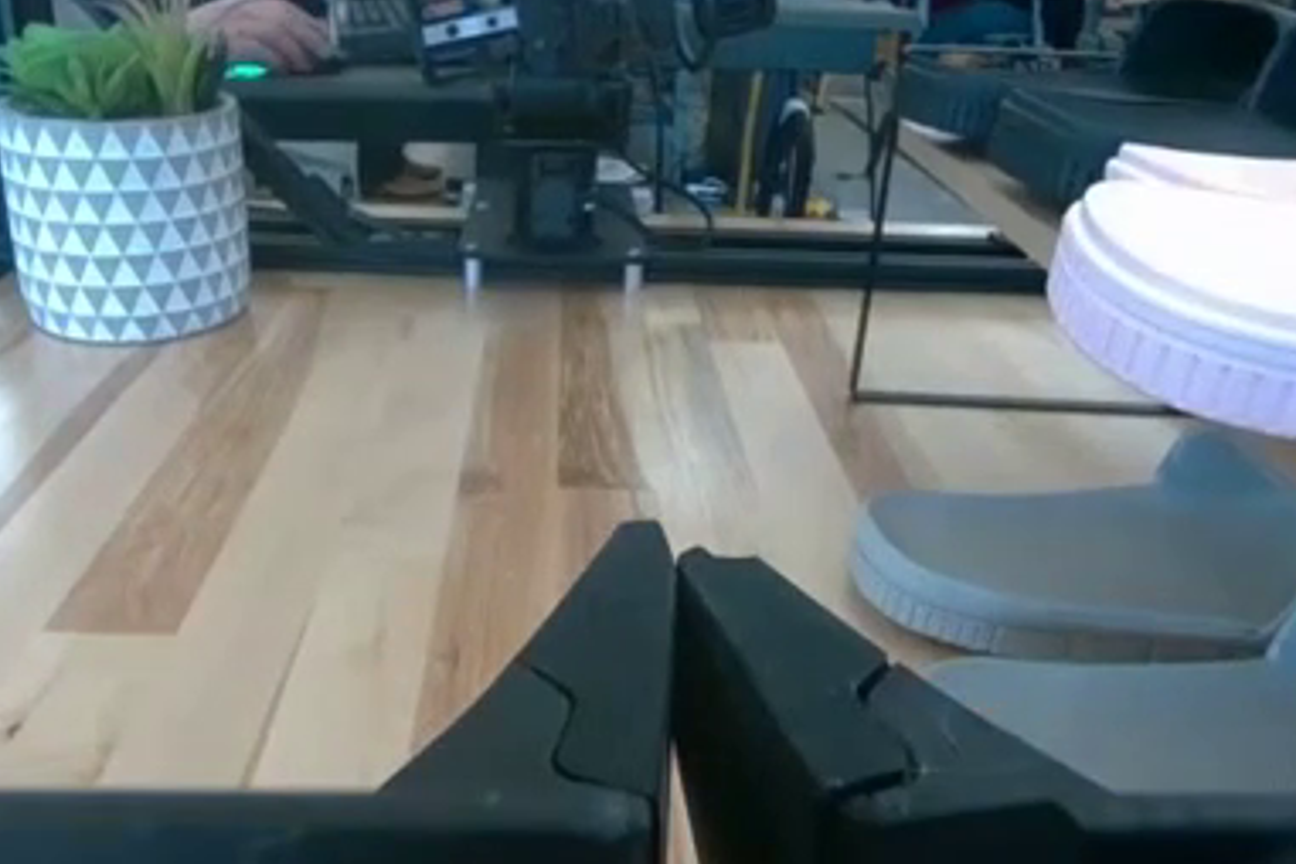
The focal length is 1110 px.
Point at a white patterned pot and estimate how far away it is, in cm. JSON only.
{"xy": [124, 185], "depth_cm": 58.1}
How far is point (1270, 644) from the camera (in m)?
0.351
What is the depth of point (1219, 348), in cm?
20.2
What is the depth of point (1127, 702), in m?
0.321
